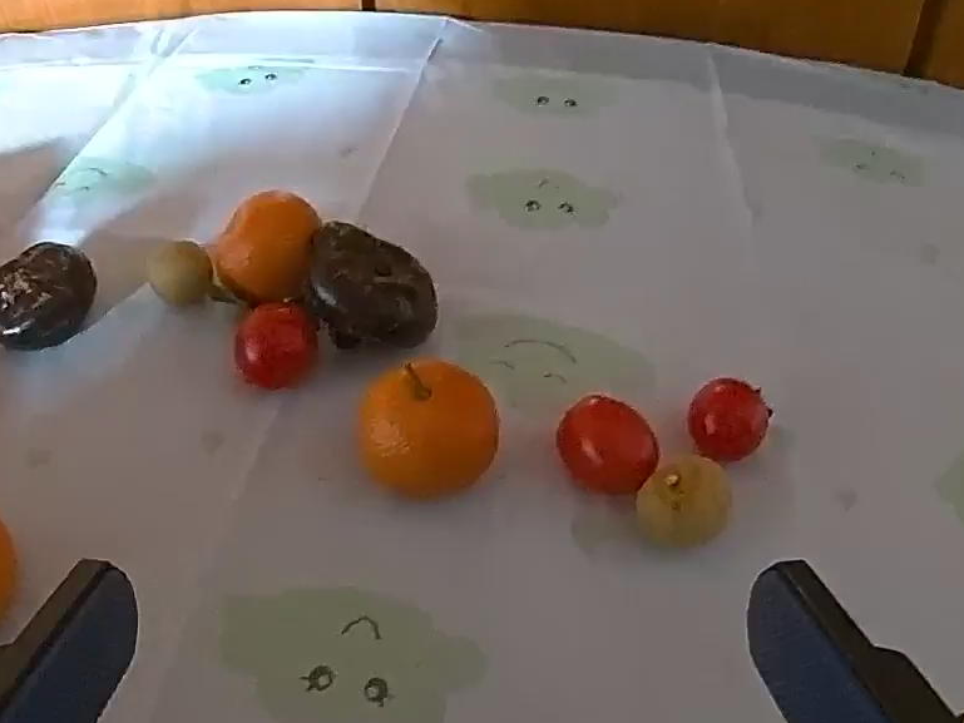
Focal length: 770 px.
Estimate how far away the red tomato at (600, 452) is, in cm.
22.0
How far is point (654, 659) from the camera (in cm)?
18.4
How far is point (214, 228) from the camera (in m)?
0.309
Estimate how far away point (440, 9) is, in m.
0.485
